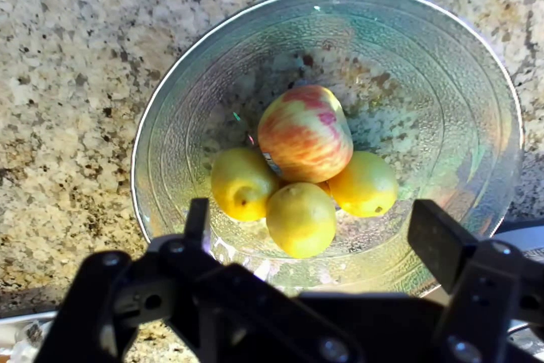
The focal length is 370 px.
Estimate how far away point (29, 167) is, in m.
0.39
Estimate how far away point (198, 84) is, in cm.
28.6
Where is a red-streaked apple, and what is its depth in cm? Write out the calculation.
Location: (306, 133)
Endpoints: (278, 97), (337, 174)
Apparent size = √((337 - 278)² + (174 - 97)²) = 97 px
Real size ≈ 7.8 cm
Distance = focal length · real size / apparent size = 370 · 7.8 / 97 = 29.8 cm
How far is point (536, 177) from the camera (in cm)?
39.1
